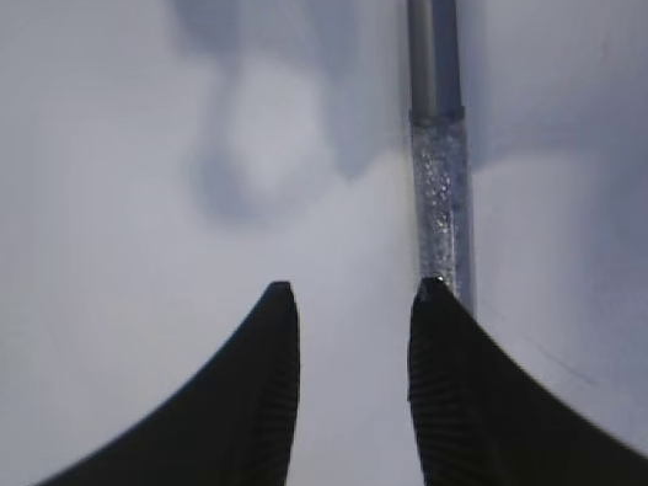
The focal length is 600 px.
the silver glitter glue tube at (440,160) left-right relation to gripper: right
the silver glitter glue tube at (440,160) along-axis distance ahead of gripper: 4.2 cm
